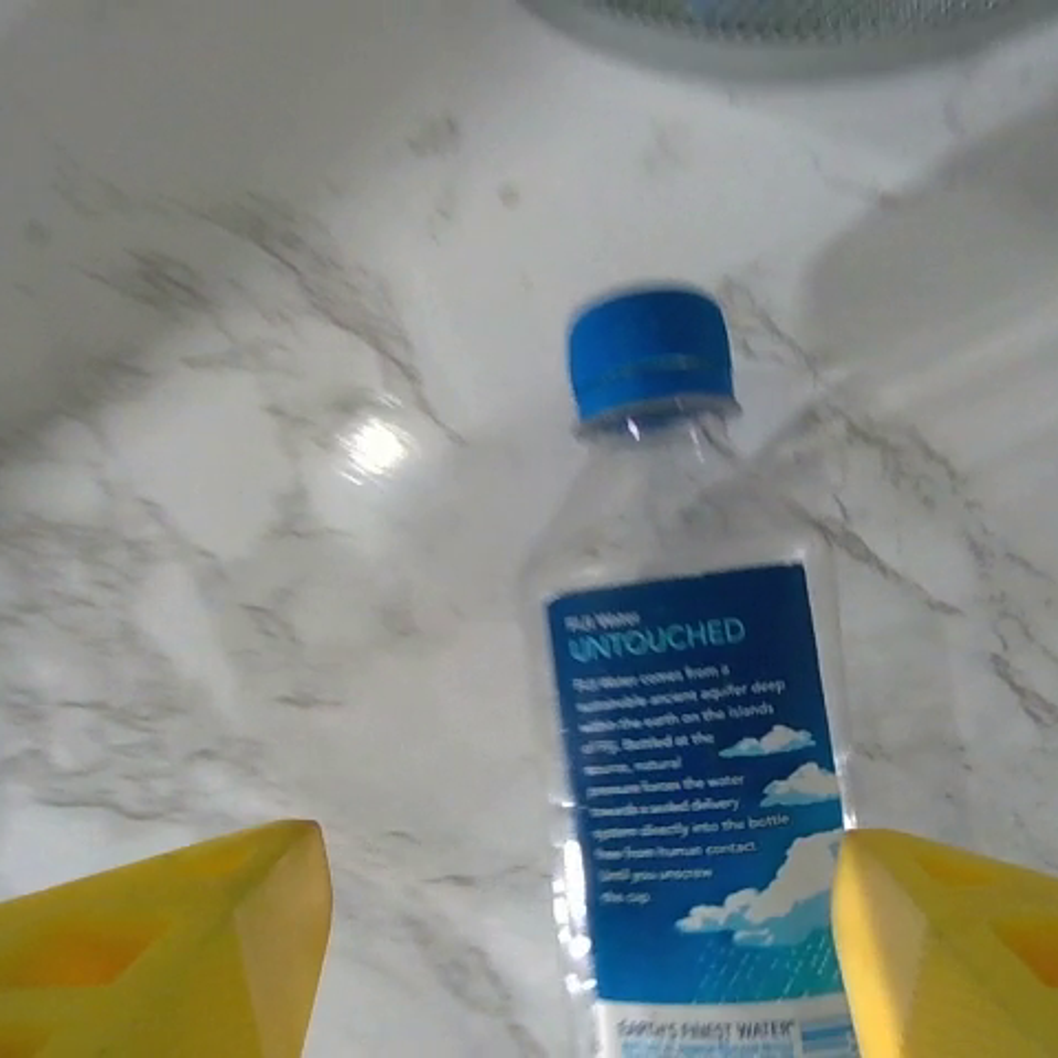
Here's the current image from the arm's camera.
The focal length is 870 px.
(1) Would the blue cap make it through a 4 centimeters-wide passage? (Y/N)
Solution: Y
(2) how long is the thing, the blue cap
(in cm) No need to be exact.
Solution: 3 centimeters
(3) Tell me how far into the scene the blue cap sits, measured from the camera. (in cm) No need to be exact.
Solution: 14 centimeters
